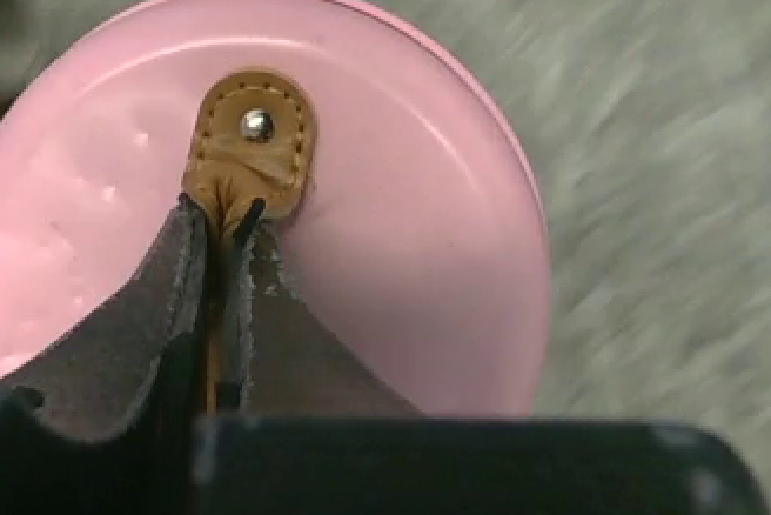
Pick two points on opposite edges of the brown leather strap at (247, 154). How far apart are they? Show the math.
Physical size ≈ 1.9 cm
Edges: (194, 142), (309, 169)
Size in the image = √((309 − 194)² + (169 − 142)²) = 118 px
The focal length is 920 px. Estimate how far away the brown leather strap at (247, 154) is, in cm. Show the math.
Depth = focal length × physical size ÷ size in the image = 920 × 1.9 ÷ 118 = 14.8 cm
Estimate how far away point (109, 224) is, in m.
0.158
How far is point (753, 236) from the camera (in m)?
0.497
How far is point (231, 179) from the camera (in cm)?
14.5
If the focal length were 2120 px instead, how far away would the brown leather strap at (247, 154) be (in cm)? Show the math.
Depth = focal length × physical size ÷ size in the image = 2120 × 1.9 ÷ 118 = 34.1 cm
